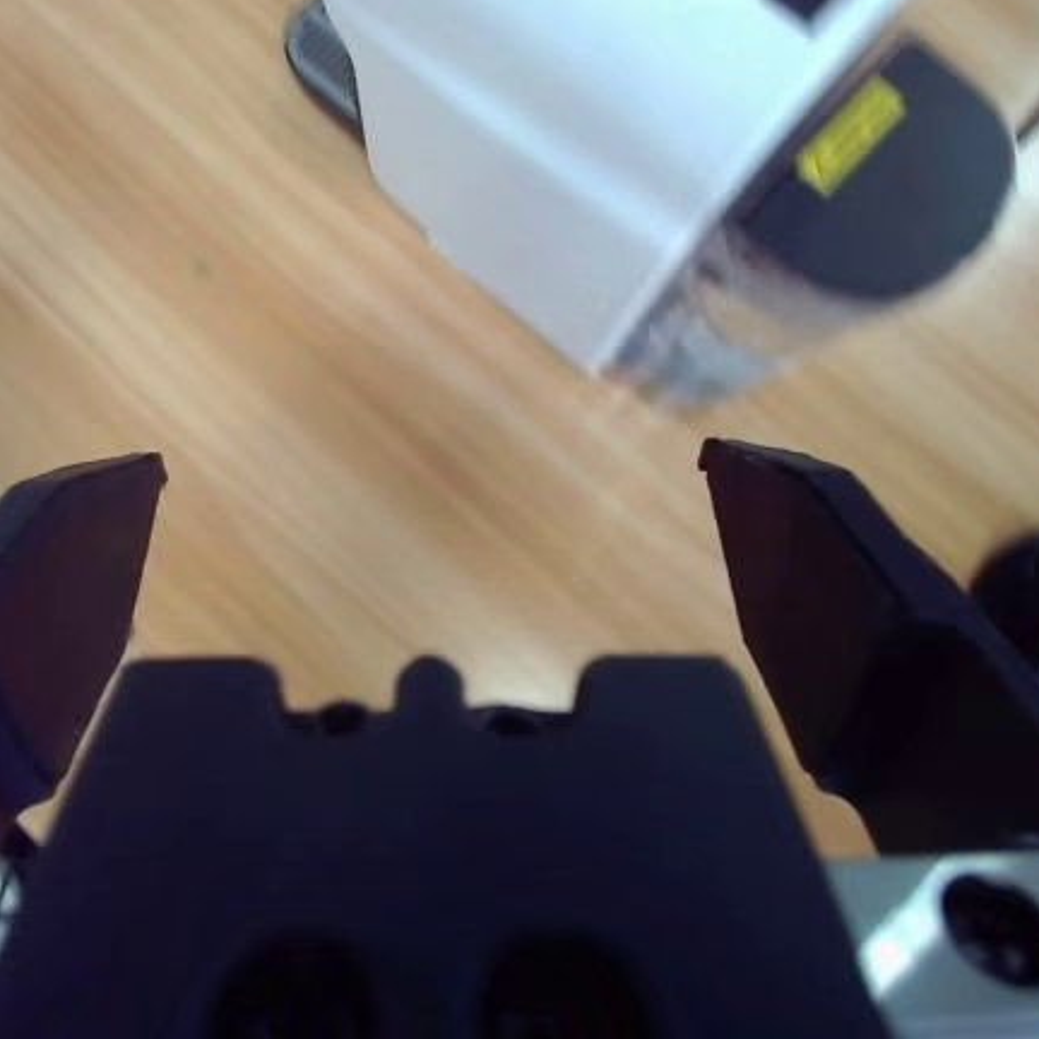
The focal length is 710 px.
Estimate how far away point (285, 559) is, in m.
0.384
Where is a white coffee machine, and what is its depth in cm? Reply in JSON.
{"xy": [588, 80], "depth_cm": 23.1}
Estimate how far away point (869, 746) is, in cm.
8.2
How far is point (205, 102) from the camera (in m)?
0.424
